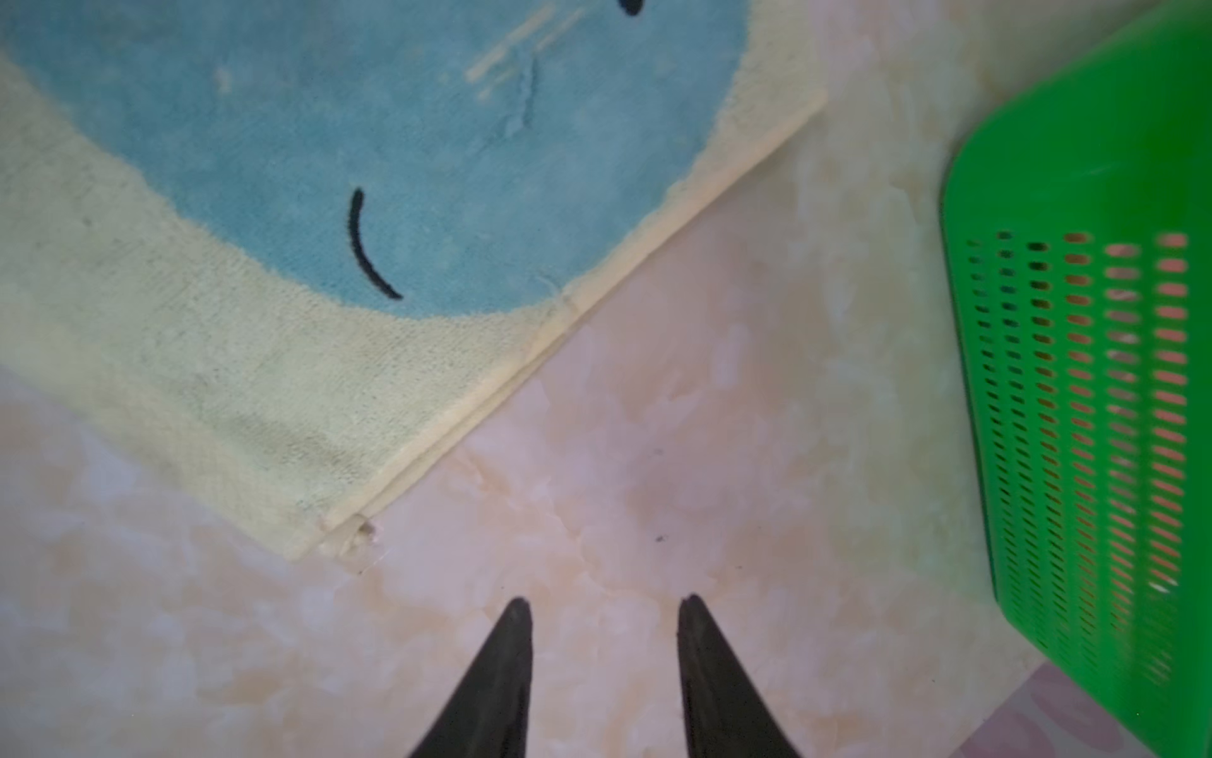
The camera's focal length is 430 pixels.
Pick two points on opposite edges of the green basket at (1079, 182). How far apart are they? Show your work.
Real size ≈ 29.0 cm
Edge pixels: (1077, 65), (1077, 681)
Size in the image = 681 - 65 = 616 px
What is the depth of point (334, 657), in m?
0.156
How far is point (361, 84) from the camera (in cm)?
11.7
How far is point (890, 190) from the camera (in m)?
0.185
